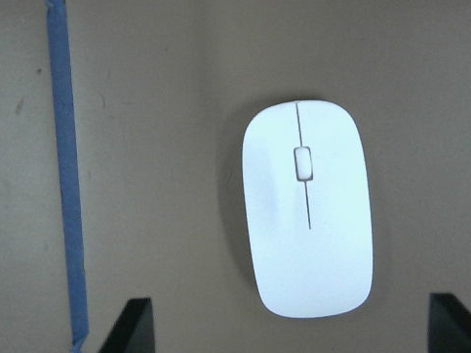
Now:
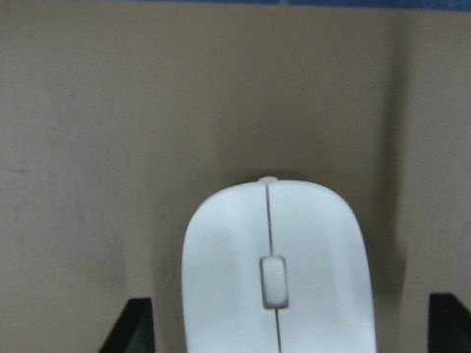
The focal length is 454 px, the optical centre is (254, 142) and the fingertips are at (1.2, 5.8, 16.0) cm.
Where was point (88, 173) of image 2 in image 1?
[174, 102]
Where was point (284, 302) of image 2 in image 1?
[310, 176]
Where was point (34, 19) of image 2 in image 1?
[141, 0]
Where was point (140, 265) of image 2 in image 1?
[209, 166]
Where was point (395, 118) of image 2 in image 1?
[378, 59]
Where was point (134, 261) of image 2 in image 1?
[205, 163]
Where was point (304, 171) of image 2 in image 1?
[320, 96]
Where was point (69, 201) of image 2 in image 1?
[160, 122]
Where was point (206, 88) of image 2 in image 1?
[255, 42]
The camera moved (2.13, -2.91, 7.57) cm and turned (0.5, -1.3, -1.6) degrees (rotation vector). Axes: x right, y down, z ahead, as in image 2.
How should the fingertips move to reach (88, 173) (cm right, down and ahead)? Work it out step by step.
Match in image 1: (174, 102)
Lens distortion: small
With the camera's turn undone = (174, 102) rotated by (-0.5, 1.3, 1.6) degrees = (186, 104)
Disparity in x = 186 - 88 = 98 px
Pixels from centre = 186 - 254 = -68 px
Depth = (focal length × move right - pixels from centre × move ahead) / disparity = (454 × 2.13 - (-68) × 7.57) / 98 = (967.02 - (-514.76)) / 98 = 1481.78 / 98 = 15.1 cm
Right of the camera = (x - centre x) × depth / focal length = (88 - 254) × 15.1 / 454 = -5.5 cm
Down from the camera = (y - centre y) × depth / focal length = (173 - 142) × 15.1 / 454 = 1.0 cm
Offset = (right, down, depth) - fingertips = (-5.5, 1.0, 15.1) - (1.2, 5.8, 16.0) = (-6.7, -4.8, -0.9) cm
Between the fingers? no
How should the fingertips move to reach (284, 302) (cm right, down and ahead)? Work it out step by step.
Match in image 1: (310, 176)
Lens distortion: small
With the camera's turn undone = (310, 176) rotated by (-0.5, 1.3, 1.6) degrees = (319, 182)
Disparity in y = 182 - 302 = -120 px
Pixels from centre = 182 - 142 = 40 px
Depth = (focal length × move down - pixels from centre × move ahead) / disparity = (454 × (-2.91) - 40 × 7.57) / (-120) = (-1321.14 - 302.8) / (-120) = -1623.94 / (-120) = 13.5 cm
Right of the camera = (x - centre x) × depth / focal length = (284 - 254) × 13.5 / 454 = 0.9 cm
Down from the camera = (y - centre y) × depth / focal length = (302 - 142) × 13.5 / 454 = 4.8 cm
Offset = (right, down, depth) - fingertips = (0.9, 4.8, 13.5) - (1.2, 5.8, 16.0) = (-0.3, -1.0, -2.5) cm
Between the fingers? maybe
